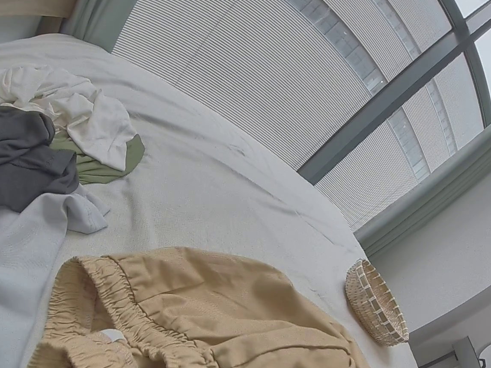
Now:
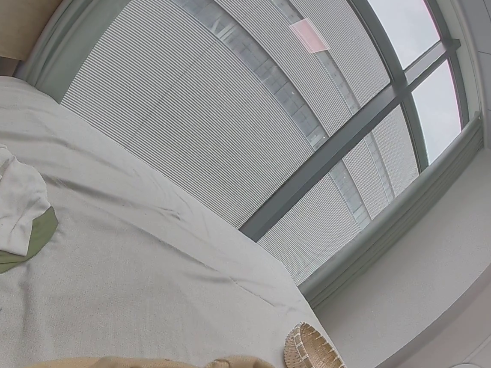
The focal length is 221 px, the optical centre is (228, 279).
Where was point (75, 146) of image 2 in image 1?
[139, 87]
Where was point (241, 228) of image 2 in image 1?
[298, 171]
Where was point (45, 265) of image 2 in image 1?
[142, 180]
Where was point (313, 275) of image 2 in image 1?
[369, 225]
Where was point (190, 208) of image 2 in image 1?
[251, 147]
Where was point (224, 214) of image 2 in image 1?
[281, 157]
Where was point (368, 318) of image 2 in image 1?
[421, 275]
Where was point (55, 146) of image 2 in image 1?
[122, 87]
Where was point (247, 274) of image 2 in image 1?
[308, 212]
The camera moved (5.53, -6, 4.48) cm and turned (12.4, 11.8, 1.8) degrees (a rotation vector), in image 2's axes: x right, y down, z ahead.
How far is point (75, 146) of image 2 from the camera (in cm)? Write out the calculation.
Same point in image 1: (139, 87)
Lens distortion: too large to triangulate
Depth by eye ≈ 50.9 cm
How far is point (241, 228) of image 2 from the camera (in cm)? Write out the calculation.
Same point in image 1: (298, 171)
Lens distortion: too large to triangulate
Depth by eye ≈ 151.3 cm
